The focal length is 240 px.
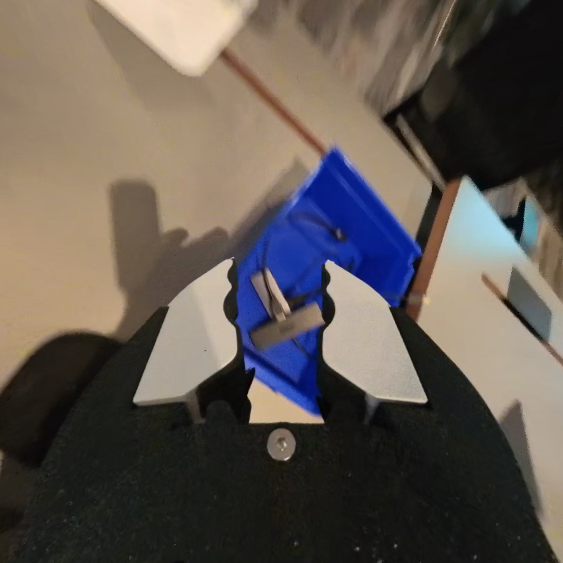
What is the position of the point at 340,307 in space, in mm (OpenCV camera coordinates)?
(23, 10, 92)

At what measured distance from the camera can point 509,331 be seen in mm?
569

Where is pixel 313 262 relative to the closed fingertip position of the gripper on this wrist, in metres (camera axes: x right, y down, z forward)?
(0.054, -0.022, 0.257)

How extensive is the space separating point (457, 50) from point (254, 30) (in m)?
2.60

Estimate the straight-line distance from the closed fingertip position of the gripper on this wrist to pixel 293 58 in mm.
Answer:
462

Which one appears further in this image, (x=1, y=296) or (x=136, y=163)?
(x=136, y=163)

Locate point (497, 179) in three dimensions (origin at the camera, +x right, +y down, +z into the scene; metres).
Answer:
(0.808, -0.381, 0.882)

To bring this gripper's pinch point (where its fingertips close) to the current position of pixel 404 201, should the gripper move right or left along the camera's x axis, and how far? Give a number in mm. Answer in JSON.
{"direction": "right", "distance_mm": 271}

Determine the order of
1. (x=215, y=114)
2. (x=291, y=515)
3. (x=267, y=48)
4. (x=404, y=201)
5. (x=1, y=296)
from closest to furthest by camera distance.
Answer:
(x=291, y=515)
(x=1, y=296)
(x=215, y=114)
(x=267, y=48)
(x=404, y=201)

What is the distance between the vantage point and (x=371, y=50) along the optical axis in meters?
1.51

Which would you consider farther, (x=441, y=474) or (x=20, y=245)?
(x=20, y=245)

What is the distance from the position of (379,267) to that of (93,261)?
407 millimetres

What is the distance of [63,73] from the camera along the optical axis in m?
0.27

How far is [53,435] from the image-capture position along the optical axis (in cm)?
23.4

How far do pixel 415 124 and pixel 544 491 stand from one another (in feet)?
3.72

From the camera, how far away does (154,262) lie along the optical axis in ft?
0.99

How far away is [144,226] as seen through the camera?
0.981 feet

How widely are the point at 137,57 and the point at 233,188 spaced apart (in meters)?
0.20

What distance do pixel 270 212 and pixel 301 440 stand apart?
359mm

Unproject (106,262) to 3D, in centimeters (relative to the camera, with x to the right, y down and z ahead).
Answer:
(-20.7, -2.3, 28.0)

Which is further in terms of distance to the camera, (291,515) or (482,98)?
(482,98)

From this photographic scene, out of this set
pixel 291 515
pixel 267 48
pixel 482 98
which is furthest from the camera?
pixel 482 98

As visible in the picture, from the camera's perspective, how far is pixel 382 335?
0.259 feet

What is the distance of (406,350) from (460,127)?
1.10 metres

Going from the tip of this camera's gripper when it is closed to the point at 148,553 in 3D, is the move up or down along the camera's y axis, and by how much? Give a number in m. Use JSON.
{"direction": "down", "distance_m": 0.052}

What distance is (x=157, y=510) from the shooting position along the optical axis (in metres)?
0.04

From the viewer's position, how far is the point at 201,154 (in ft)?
1.10
